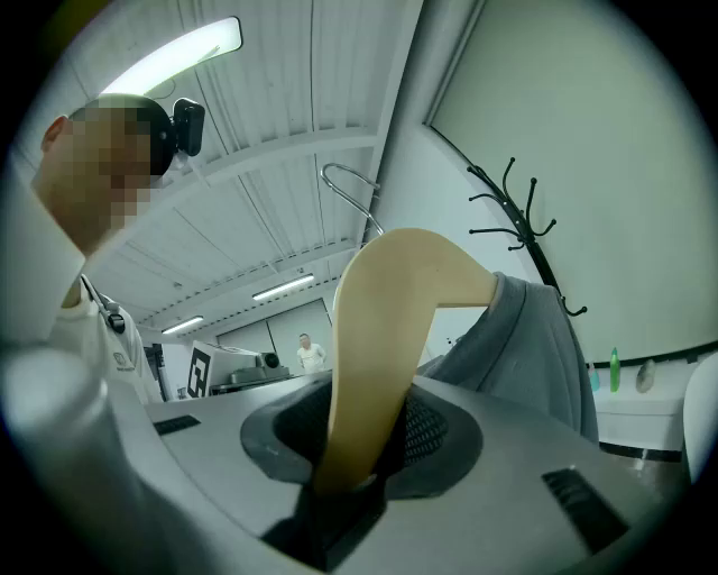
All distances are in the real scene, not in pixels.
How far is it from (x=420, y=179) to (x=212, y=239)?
2.374 meters

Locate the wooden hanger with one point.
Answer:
[381, 348]

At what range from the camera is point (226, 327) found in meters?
3.402

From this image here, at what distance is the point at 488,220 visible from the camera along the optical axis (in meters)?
0.824

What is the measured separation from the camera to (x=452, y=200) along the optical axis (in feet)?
3.343

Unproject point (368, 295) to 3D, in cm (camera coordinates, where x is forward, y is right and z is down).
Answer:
(8.2, 0.4, 0.5)

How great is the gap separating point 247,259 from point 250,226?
77.0cm

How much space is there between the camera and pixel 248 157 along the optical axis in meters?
0.968

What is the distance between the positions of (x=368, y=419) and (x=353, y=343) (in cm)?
4.6

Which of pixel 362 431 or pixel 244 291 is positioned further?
pixel 244 291

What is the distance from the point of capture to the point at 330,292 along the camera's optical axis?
13.091 ft

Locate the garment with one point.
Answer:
(527,348)

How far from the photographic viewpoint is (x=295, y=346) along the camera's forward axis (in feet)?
12.054

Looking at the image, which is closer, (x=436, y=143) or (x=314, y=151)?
(x=436, y=143)

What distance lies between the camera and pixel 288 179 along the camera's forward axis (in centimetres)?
145.6

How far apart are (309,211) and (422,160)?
1.466m

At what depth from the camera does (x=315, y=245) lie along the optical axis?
9.249ft

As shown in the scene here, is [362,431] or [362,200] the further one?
[362,200]

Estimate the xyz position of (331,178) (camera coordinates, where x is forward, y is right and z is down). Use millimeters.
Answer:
(1650, -318, -1181)
